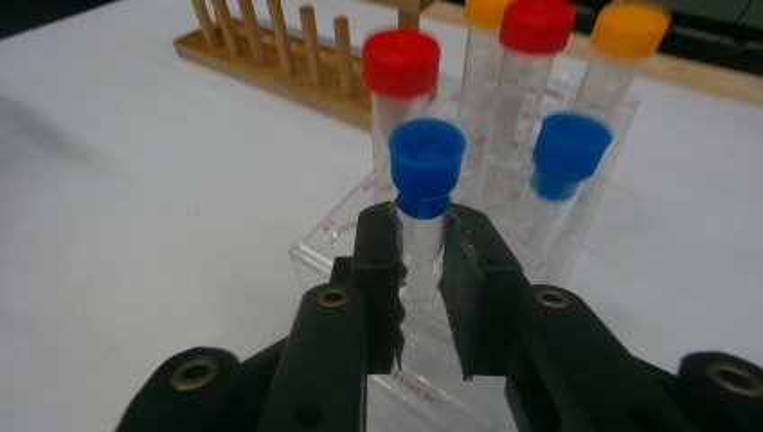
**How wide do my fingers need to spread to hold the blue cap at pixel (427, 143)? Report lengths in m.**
I'd say 0.012 m.

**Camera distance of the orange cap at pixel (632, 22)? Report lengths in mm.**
It's 124 mm away.

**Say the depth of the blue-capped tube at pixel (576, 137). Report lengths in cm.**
9.1 cm.

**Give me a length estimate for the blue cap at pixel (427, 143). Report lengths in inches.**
around 0.7 in

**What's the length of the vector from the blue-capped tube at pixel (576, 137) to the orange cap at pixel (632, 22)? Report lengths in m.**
Somewhere around 0.064 m.

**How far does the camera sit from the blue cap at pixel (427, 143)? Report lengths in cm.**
The camera is 7.1 cm from the blue cap at pixel (427, 143).

